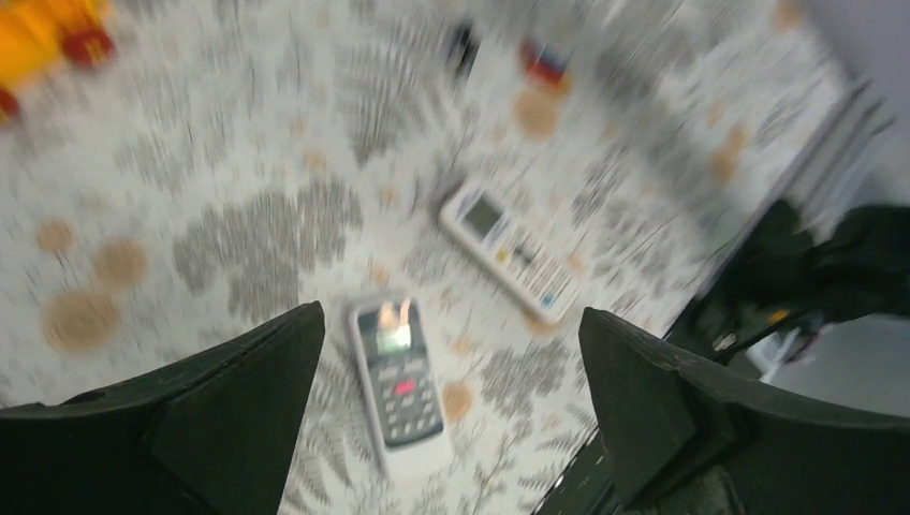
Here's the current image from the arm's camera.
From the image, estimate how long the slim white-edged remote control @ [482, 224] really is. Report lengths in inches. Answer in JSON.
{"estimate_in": 5.2}
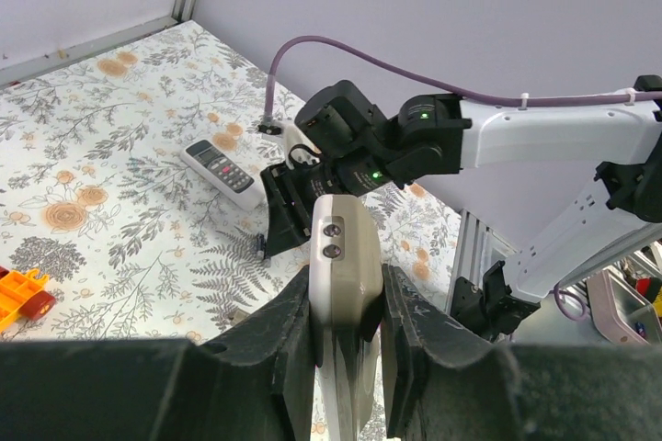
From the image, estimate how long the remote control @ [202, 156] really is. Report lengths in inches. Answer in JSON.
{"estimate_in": 5.2}
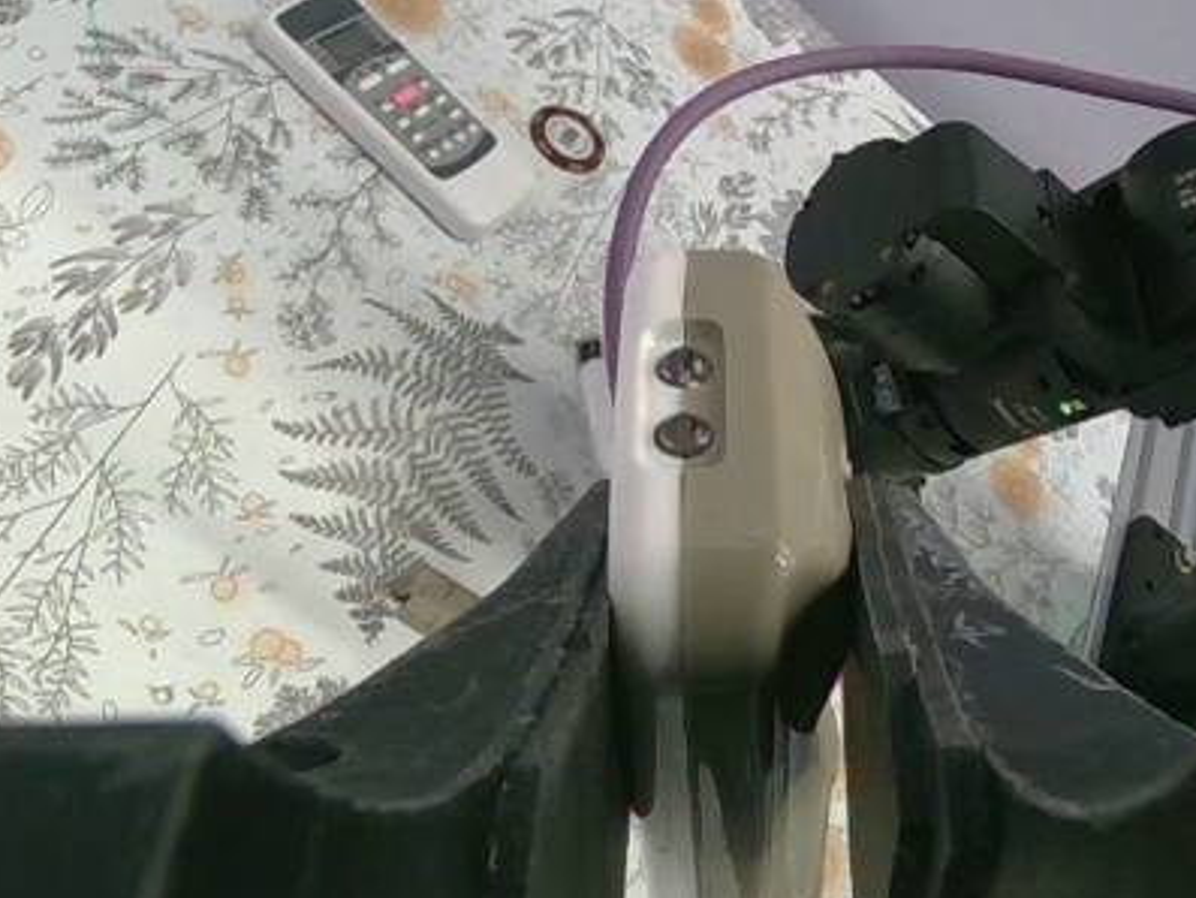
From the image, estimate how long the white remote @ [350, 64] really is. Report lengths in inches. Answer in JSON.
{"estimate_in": 5.2}
